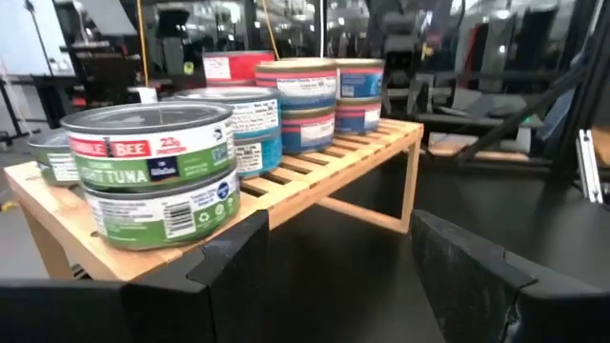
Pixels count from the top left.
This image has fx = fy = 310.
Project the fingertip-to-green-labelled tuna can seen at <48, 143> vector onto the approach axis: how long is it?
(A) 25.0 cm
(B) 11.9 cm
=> (B) 11.9 cm
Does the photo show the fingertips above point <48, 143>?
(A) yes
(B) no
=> (B) no
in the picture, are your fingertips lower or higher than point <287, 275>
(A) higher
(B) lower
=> (A) higher
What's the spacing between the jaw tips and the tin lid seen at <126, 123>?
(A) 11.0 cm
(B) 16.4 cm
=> (A) 11.0 cm
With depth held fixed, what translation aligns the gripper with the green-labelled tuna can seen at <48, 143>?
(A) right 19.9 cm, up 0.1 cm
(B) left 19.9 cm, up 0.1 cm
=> (B) left 19.9 cm, up 0.1 cm
